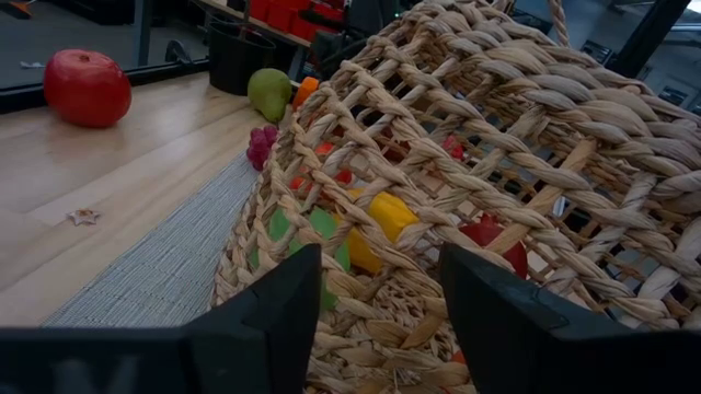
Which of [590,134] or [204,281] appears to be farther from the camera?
[204,281]

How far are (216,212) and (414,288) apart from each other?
27.9 cm

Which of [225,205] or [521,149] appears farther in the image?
[225,205]

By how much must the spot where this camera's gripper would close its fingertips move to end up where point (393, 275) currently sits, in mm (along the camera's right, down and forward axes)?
(4, 9, 20)

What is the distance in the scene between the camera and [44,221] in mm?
271

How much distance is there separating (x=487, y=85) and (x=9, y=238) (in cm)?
32.4

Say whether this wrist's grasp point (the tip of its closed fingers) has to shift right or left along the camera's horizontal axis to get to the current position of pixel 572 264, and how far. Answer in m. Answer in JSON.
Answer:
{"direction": "right", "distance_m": 0.059}

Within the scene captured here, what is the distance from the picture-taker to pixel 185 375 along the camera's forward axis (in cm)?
3.6

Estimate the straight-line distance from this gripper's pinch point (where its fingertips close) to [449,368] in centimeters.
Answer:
4.8

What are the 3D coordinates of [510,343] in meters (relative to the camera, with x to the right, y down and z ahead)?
(0.030, 0.028, 0.068)

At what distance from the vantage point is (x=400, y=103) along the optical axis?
6.10 inches

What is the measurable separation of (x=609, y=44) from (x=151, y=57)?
14.270 feet

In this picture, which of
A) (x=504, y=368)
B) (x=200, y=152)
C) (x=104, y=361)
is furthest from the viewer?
(x=200, y=152)

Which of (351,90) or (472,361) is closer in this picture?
(472,361)

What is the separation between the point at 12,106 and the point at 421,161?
0.471 metres

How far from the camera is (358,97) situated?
0.546 feet

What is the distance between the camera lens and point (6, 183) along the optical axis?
0.955ft

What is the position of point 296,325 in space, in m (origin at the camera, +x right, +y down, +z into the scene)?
(-0.012, 0.028, 0.076)

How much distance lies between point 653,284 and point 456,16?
0.136 meters

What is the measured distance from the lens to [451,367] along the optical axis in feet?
0.402

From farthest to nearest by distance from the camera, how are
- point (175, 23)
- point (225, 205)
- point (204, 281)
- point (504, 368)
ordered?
point (175, 23)
point (225, 205)
point (204, 281)
point (504, 368)

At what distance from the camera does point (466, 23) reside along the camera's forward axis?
0.167 meters

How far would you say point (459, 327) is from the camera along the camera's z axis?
9.1 centimetres

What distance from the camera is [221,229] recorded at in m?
0.336

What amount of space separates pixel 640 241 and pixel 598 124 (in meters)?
0.041

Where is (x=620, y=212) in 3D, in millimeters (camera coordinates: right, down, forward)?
(86, 5, 114)

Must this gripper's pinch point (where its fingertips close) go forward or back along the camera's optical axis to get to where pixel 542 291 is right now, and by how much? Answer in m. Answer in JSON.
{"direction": "back", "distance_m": 0.037}
